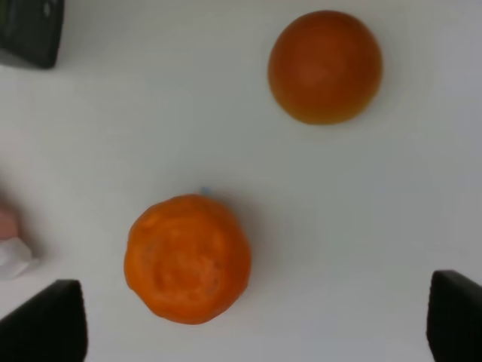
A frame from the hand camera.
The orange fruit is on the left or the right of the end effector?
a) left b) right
a
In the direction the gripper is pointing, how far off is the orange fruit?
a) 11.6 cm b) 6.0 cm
a
